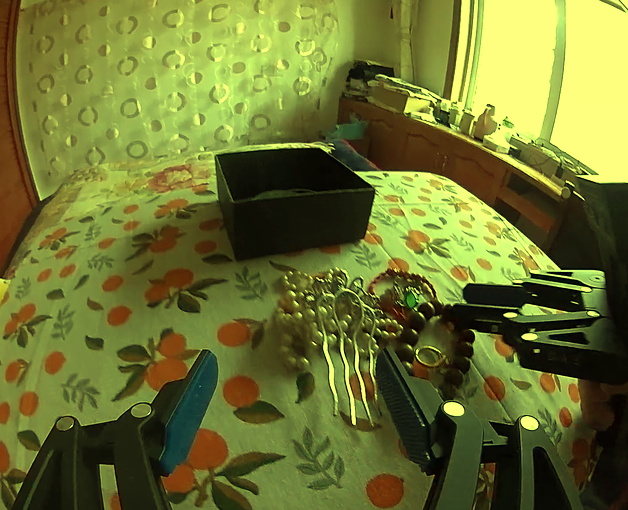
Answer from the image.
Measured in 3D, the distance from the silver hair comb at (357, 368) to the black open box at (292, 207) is 5 inches.
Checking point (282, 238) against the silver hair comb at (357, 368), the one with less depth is the silver hair comb at (357, 368).
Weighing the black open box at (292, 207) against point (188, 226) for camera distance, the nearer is the black open box at (292, 207).
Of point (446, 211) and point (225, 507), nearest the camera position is point (225, 507).
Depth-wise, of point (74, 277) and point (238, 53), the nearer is point (74, 277).
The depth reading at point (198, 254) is 9 inches.
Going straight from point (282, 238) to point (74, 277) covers 8 inches.
